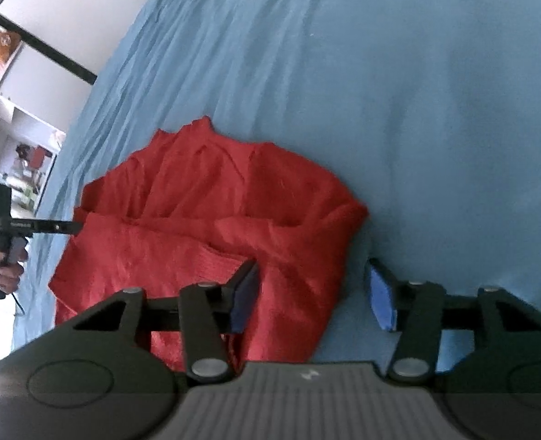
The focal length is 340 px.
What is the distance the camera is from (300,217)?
0.581 feet

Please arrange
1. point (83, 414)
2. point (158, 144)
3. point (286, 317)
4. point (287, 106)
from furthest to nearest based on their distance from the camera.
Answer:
point (158, 144) → point (287, 106) → point (286, 317) → point (83, 414)

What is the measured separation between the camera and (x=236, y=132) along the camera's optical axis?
0.282 meters

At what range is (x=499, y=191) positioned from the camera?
0.425ft

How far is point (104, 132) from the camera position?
59.6 cm

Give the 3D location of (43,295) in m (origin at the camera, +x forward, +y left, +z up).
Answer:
(0.565, 0.462, -0.156)

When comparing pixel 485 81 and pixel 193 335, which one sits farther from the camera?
pixel 485 81

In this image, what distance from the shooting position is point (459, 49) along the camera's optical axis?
163 mm

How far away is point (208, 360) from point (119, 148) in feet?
1.685

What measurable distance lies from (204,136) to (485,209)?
0.245 metres

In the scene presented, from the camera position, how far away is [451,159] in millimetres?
150

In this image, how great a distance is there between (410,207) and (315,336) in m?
0.078

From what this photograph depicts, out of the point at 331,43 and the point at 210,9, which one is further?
the point at 210,9

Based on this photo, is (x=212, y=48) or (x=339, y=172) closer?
(x=339, y=172)

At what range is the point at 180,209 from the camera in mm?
282

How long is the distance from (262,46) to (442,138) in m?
0.224

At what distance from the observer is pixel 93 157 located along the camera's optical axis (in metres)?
0.593

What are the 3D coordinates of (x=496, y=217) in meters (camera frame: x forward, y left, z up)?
(0.127, -0.100, 0.000)

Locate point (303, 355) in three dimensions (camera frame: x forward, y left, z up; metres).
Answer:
(0.146, -0.014, -0.062)

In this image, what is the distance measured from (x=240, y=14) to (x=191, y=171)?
24.1 cm

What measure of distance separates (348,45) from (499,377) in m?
0.237

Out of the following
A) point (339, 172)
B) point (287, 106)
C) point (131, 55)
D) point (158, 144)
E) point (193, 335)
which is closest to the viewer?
point (193, 335)

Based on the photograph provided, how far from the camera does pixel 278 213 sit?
0.186 metres
